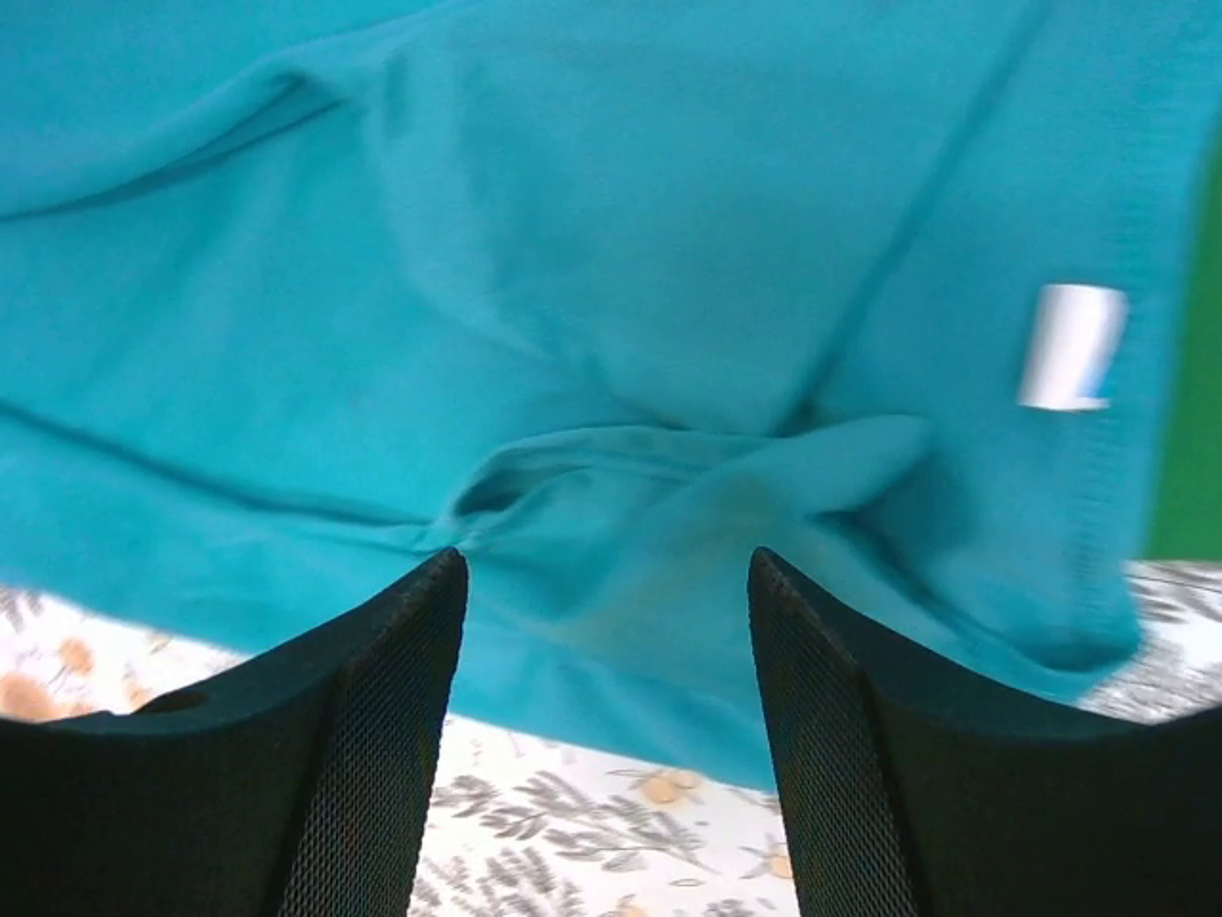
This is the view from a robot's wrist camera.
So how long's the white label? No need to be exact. 3cm, roughly.
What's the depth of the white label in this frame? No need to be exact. About 16cm from the camera.
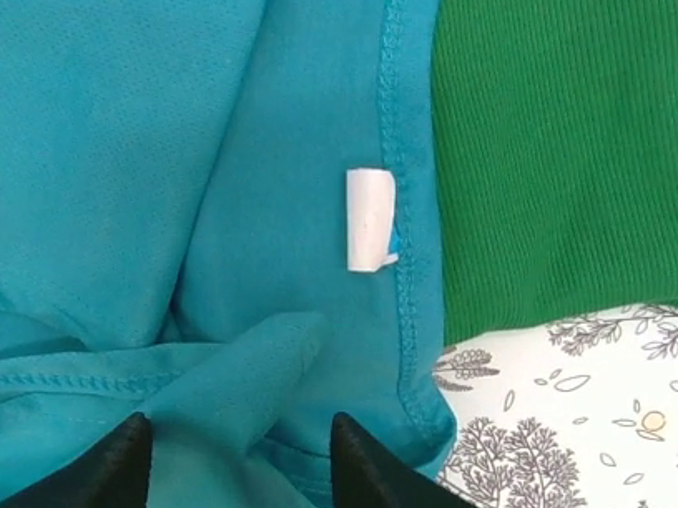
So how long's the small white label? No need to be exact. 3cm, roughly.
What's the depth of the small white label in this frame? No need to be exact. About 17cm from the camera.
